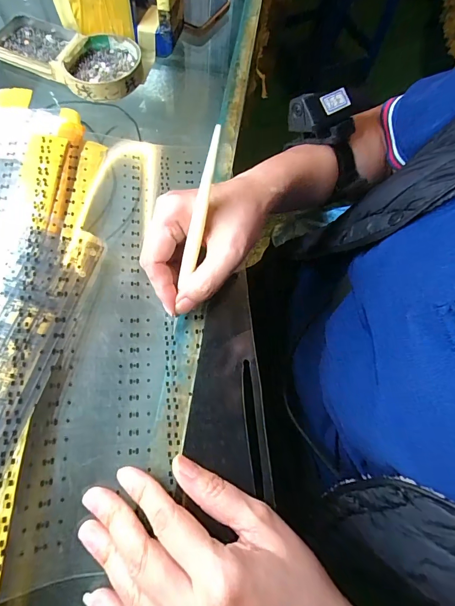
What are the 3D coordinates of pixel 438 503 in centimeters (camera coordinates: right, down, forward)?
(10.7, 10.0, 21.1)

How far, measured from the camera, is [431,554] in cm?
22.3

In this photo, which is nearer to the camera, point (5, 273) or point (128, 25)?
point (5, 273)

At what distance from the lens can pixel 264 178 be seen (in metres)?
0.26

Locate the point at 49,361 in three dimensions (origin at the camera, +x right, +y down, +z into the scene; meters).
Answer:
(-0.122, 0.036, 0.228)

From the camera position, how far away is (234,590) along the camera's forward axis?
18.9 cm

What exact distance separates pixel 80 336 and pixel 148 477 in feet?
0.33

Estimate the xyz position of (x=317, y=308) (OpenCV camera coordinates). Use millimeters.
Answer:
(100, -1, 413)

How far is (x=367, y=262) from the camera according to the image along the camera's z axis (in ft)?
0.91

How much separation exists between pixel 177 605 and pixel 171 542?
0.02 meters

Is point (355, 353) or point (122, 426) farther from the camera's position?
point (355, 353)

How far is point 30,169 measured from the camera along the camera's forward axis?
24.9 centimetres

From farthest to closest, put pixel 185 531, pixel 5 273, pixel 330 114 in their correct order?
pixel 330 114
pixel 5 273
pixel 185 531

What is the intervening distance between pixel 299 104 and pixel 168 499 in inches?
11.74

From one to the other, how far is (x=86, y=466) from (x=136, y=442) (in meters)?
0.03

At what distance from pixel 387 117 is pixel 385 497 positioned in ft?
1.02

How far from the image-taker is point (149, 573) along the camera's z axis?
0.20 meters

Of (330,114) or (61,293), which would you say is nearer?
(61,293)

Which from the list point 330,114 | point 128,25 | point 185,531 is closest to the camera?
point 185,531

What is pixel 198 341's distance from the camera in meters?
0.27

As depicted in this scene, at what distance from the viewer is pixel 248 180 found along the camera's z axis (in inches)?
9.86

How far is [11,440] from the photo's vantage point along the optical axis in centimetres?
21.2

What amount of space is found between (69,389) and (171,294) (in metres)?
0.09
